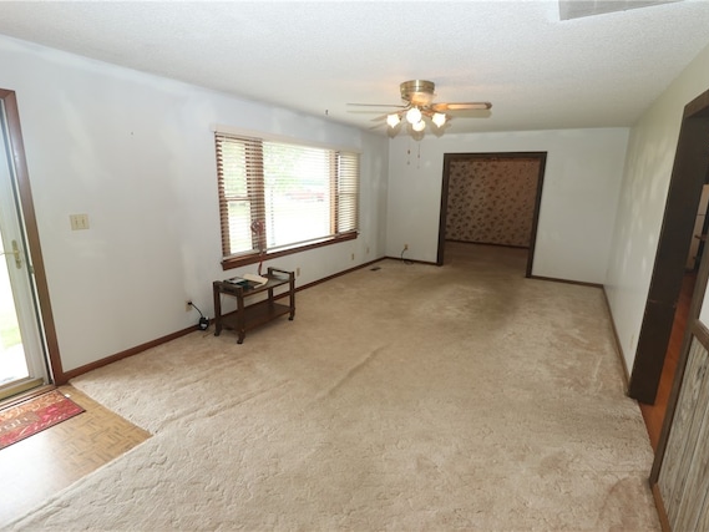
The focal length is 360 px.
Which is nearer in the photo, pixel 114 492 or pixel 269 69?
pixel 114 492

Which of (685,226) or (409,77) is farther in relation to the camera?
(409,77)

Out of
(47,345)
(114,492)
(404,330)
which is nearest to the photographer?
(114,492)

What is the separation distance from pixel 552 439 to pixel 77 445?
268 cm

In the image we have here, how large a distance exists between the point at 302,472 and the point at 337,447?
244 mm

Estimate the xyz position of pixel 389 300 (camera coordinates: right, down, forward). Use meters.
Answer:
(0.43, 0.43, 4.44)

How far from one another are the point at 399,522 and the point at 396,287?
3.55 m

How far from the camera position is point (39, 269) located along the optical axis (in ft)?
7.98

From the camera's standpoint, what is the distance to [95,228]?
2678mm

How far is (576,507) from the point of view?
165 centimetres

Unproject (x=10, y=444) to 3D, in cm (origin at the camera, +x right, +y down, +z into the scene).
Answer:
(-189, 98, 206)

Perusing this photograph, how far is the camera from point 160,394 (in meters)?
2.50

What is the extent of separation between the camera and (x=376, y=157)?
19.4 feet

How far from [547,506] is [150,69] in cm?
362

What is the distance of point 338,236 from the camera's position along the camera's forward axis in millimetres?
5317

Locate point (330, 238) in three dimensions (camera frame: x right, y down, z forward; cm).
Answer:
(-33, -39, 519)

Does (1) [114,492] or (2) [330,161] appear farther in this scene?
(2) [330,161]

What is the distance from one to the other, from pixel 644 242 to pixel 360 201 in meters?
3.73

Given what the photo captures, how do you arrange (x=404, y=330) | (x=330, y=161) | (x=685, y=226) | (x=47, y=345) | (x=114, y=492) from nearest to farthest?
(x=114, y=492)
(x=685, y=226)
(x=47, y=345)
(x=404, y=330)
(x=330, y=161)

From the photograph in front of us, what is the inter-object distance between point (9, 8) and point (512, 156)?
17.7 feet

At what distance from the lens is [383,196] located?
248 inches

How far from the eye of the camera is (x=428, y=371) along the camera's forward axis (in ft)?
9.24

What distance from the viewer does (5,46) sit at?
7.08 feet
